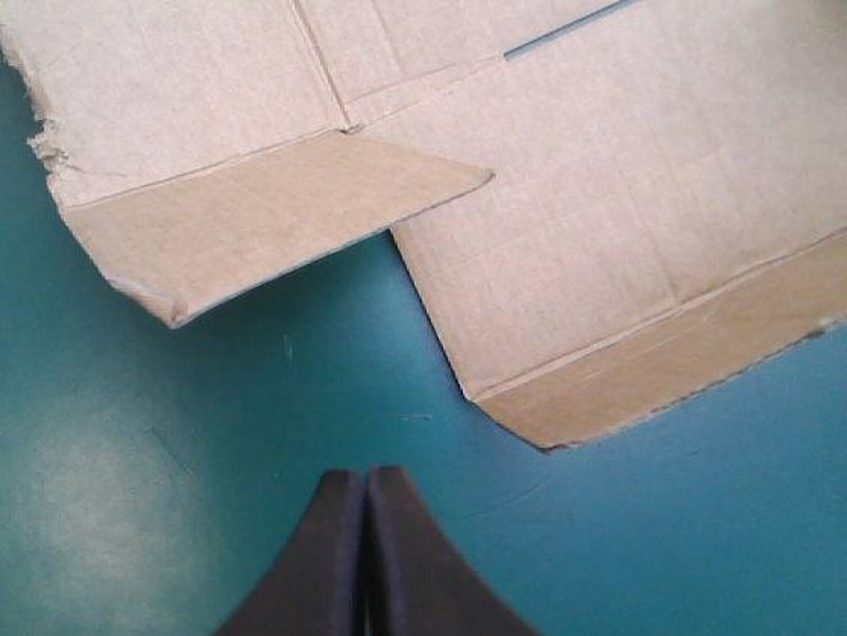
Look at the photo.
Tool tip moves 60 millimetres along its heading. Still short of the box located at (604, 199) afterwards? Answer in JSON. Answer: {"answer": true}
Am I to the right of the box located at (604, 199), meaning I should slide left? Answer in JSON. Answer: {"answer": false}
